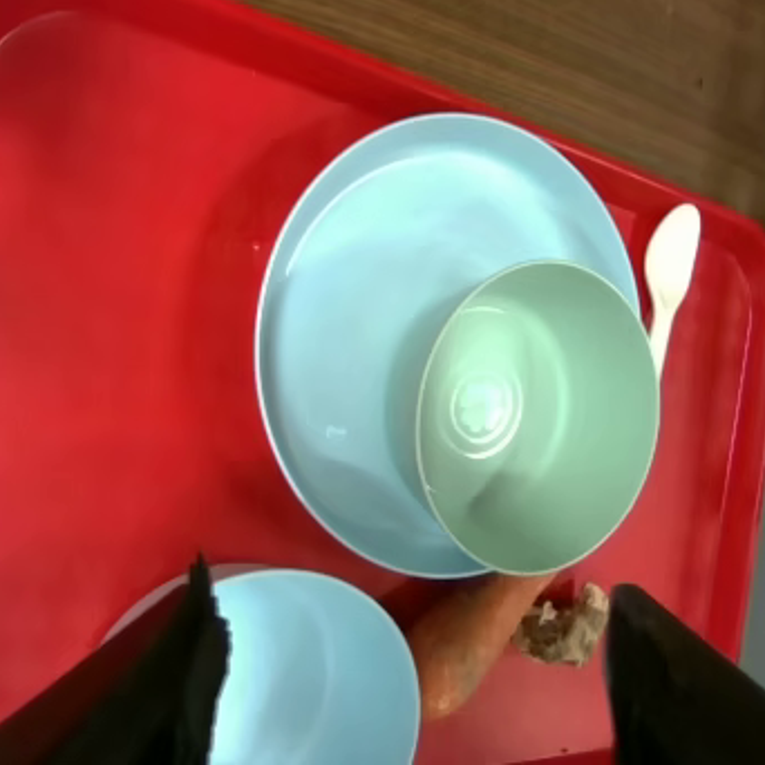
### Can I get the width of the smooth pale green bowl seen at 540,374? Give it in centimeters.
Approximately 10.3 cm.

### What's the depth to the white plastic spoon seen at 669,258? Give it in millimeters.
Approximately 359 mm.

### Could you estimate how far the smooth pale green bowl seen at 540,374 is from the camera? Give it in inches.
Approximately 13.0 in.

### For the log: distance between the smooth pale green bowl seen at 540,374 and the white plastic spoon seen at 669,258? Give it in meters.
Approximately 0.094 m.

